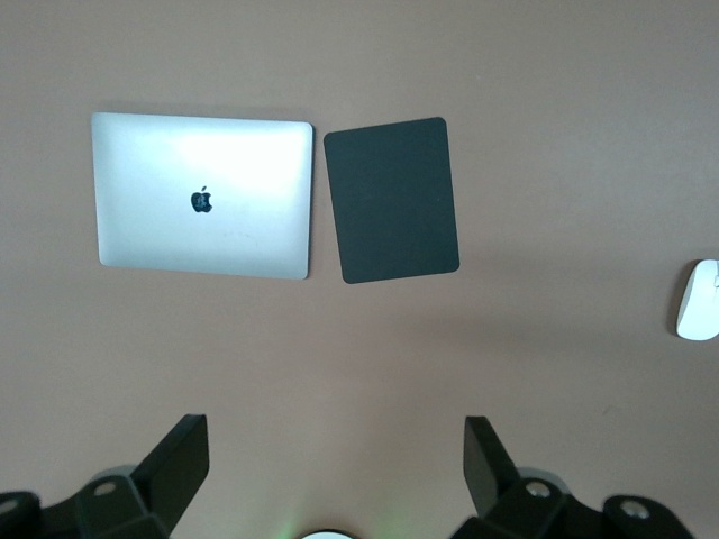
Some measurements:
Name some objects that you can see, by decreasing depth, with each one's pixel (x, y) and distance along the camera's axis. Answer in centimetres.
1. silver laptop: [231, 197], 59.7 cm
2. black mouse pad: [391, 189], 59.1 cm

